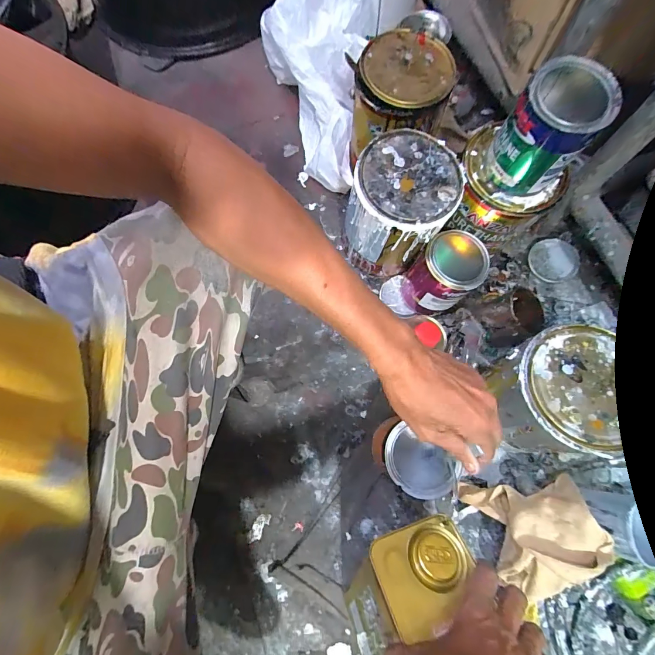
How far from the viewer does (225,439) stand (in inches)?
24.28

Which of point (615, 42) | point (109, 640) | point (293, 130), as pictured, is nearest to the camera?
point (109, 640)

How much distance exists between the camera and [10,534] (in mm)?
237

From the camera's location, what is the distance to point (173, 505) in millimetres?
290

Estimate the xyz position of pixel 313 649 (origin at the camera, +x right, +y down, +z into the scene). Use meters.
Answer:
(-0.023, 0.507, 0.545)

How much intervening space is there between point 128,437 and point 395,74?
0.628 metres

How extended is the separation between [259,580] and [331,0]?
1.068 meters

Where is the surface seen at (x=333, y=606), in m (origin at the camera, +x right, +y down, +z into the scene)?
(0.010, 0.445, 0.552)

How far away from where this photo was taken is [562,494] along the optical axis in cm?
49.8

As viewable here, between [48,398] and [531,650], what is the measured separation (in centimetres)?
41.4

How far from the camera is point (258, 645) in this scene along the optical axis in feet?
1.797

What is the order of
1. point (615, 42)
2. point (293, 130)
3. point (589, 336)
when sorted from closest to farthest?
point (589, 336) → point (615, 42) → point (293, 130)

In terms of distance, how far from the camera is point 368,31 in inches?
29.67

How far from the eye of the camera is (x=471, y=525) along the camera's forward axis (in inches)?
22.52

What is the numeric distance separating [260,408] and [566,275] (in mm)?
661

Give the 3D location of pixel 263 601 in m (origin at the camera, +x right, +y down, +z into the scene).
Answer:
(-0.104, 0.447, 0.563)

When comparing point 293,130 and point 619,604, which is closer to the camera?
point 619,604

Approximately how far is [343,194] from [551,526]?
0.693 m

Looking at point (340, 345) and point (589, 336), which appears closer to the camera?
point (589, 336)

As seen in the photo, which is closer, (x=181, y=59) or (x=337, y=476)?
(x=337, y=476)

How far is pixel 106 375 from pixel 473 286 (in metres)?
0.502

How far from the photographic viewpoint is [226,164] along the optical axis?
0.805ft

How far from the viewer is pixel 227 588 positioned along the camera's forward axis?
1.852ft
